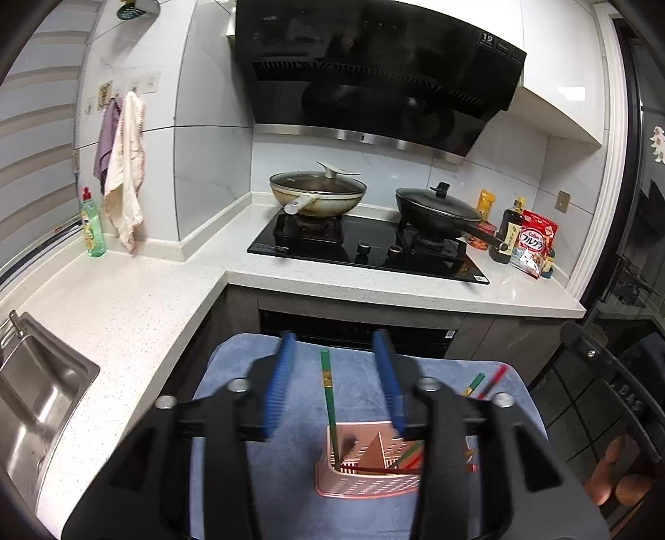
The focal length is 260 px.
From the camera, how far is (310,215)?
77.7 centimetres

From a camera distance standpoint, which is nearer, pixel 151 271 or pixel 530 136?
pixel 151 271

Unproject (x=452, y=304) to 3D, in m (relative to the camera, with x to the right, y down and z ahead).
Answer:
(0.322, 0.094, 0.636)

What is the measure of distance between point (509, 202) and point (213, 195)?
52.70 inches

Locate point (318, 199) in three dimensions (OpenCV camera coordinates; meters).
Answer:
(-0.042, -0.198, 0.704)

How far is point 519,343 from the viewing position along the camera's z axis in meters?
0.74

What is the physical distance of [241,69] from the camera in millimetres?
653

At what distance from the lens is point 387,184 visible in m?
1.07

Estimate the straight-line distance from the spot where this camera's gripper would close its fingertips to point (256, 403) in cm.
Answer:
6.2

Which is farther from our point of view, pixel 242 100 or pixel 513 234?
pixel 513 234

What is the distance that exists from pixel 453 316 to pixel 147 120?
3.228 feet

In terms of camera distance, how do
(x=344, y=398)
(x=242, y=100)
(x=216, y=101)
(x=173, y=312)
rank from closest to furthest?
(x=344, y=398) < (x=173, y=312) < (x=216, y=101) < (x=242, y=100)

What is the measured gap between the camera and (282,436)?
0.33 metres

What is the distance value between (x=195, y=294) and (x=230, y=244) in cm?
25.9

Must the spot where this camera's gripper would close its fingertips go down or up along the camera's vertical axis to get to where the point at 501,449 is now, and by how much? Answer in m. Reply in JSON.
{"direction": "down", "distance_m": 0.018}

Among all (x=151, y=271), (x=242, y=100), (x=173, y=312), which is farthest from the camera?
(x=242, y=100)

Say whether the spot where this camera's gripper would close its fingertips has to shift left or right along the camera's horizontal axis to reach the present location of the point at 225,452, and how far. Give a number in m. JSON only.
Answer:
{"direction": "left", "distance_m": 0.029}

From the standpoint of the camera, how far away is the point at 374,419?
0.38 metres

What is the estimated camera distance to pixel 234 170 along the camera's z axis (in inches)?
34.40

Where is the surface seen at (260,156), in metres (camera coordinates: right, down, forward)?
(-0.321, -0.498, 1.020)

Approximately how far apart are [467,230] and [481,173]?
0.57 metres

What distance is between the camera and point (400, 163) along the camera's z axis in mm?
1015

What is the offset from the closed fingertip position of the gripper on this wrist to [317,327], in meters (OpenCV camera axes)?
(-0.045, 0.127, 0.575)

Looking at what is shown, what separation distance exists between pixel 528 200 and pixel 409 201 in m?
0.86

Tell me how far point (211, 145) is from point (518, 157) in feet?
4.39

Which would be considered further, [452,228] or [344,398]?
[452,228]

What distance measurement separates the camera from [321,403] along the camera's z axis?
395 millimetres
